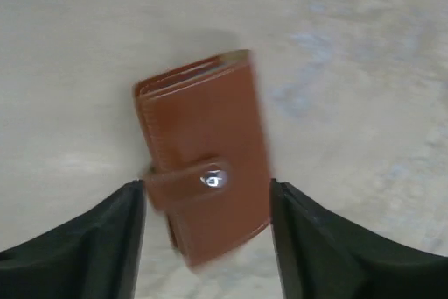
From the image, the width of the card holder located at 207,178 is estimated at 7.1 centimetres.
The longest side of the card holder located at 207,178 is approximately 11.6 centimetres.
